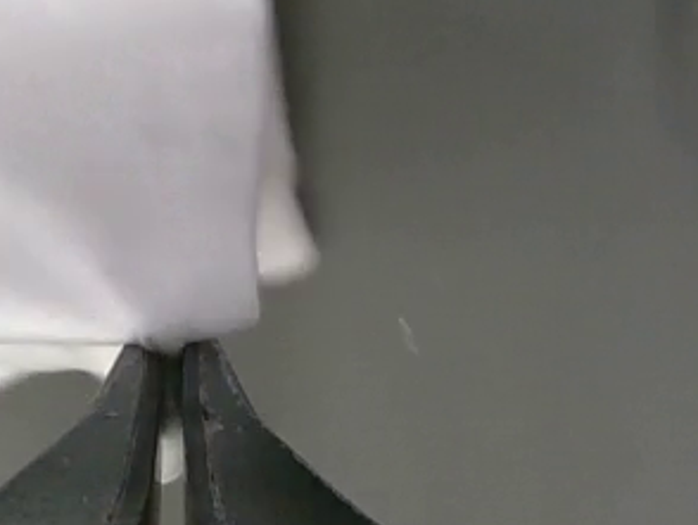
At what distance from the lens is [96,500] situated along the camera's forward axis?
0.269 ft

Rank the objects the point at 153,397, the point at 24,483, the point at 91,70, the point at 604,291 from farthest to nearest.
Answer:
the point at 604,291 → the point at 91,70 → the point at 153,397 → the point at 24,483

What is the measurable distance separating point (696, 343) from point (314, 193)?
3.83 inches

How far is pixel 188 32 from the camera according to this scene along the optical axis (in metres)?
0.208

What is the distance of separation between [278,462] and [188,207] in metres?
0.129

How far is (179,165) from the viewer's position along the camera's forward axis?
0.214 m

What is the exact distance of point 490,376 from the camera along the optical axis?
9.58 inches

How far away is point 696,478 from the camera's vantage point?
0.249 m

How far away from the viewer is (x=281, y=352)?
0.245 meters

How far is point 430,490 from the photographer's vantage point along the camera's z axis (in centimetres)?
25.6

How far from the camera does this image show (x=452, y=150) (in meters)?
0.223

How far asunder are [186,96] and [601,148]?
0.312 feet

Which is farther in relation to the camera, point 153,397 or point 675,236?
point 675,236

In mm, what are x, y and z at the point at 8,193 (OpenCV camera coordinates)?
(-80, -16, 209)

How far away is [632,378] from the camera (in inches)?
9.49

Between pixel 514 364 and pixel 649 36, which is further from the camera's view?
pixel 514 364

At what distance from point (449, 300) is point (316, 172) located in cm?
4.6

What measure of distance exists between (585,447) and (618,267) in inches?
1.94

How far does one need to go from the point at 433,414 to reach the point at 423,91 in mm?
84

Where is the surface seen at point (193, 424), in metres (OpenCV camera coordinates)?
(-0.018, 0.019, 0.106)

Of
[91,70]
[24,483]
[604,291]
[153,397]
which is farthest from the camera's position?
[604,291]

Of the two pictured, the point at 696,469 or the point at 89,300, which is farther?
the point at 696,469

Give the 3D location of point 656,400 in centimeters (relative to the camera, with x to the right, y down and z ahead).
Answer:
(7.4, 3.3, 24.2)
